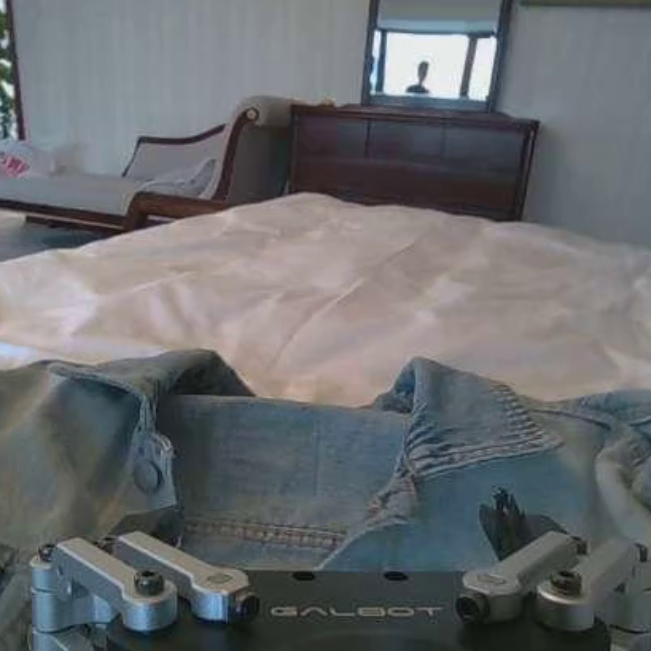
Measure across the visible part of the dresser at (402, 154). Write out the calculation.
Actual span ≈ 112.8 cm
Endpoints: (294, 141), (529, 171)
Apparent span = √((529 - 294)² + (171 - 141)²) = 237 px
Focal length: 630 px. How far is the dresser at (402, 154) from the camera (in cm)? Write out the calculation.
Distance = focal length · actual span / apparent span = 630 · 112.8 / 237 = 299.8 cm
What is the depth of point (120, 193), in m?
3.282
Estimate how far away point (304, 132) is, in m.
3.063
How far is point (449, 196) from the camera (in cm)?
292.0
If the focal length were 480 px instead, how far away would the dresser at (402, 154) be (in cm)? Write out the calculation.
Distance = focal length · actual span / apparent span = 480 · 112.8 / 237 = 228.5 cm
